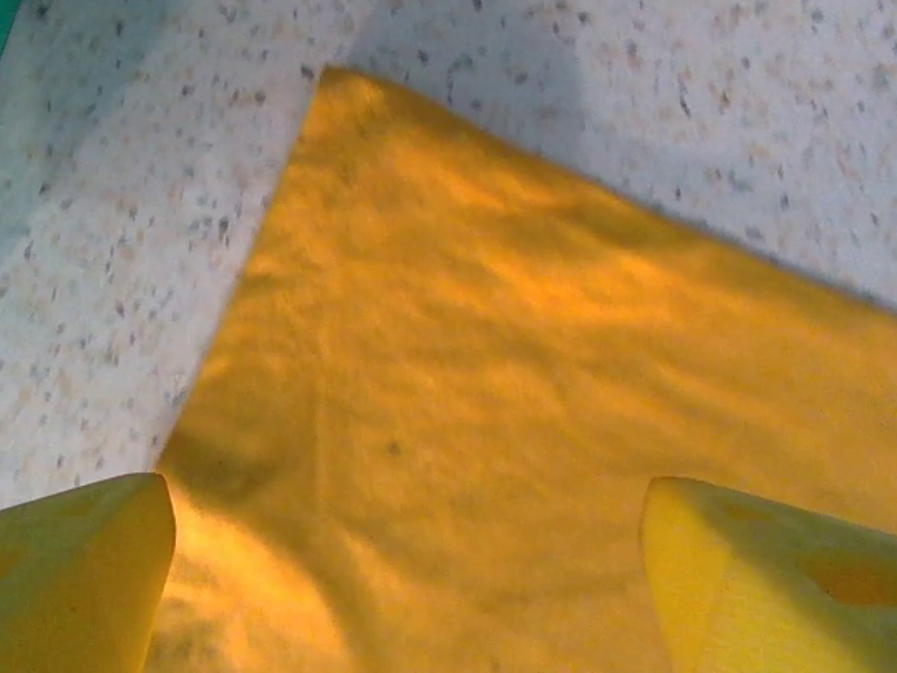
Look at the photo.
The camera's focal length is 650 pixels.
### What distance along the pointing axis separates the jaws from the cloth at (528, 375)? Tell me briefly.
Close to 61mm.

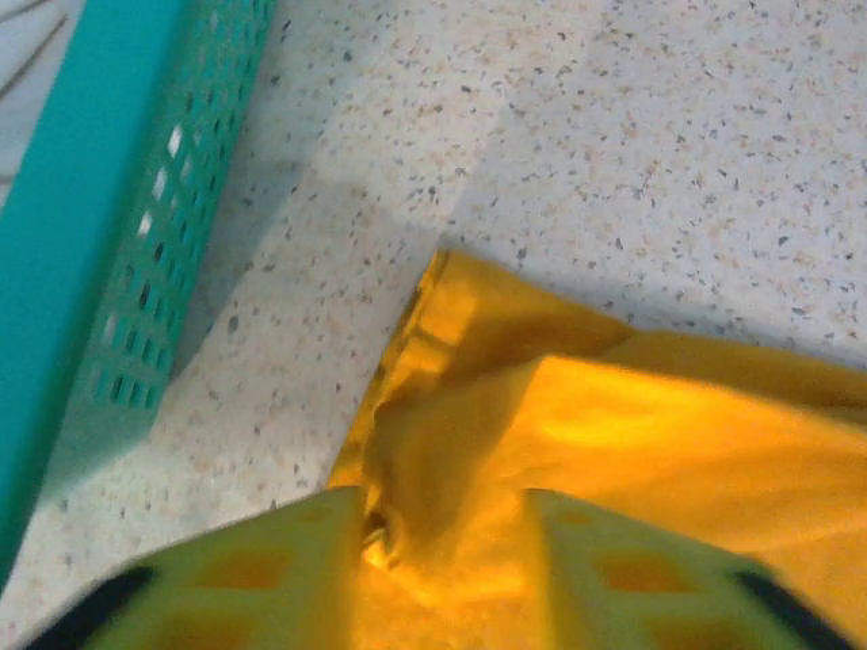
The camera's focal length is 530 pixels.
### What distance along the pointing axis separates the jaws from the t-shirt at (569, 421)? Tell me briefly.
Close to 55mm.

